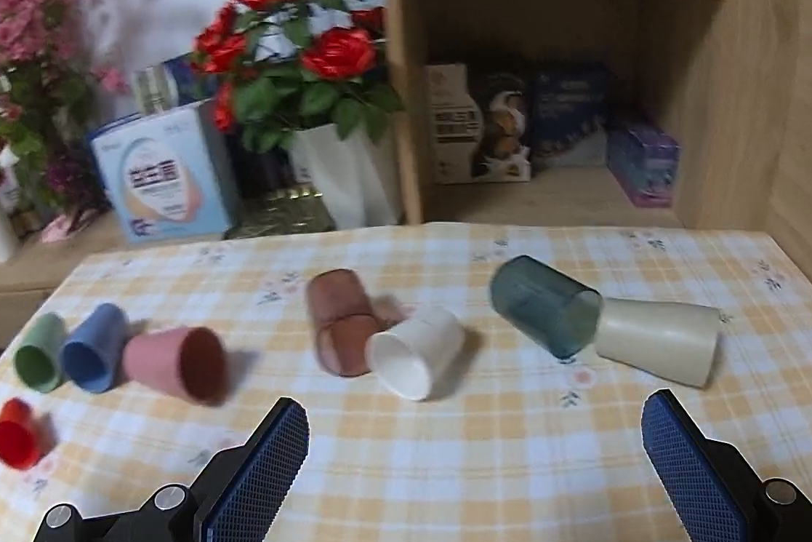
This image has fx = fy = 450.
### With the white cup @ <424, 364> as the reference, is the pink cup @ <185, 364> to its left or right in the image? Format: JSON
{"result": "left"}

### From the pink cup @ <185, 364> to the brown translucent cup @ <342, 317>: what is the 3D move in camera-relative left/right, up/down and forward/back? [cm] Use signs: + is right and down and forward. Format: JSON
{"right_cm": 15.1, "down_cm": -4.5, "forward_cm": 1.9}

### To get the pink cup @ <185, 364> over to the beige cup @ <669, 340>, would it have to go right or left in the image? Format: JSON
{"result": "right"}

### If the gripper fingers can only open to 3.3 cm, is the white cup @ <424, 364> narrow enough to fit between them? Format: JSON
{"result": false}

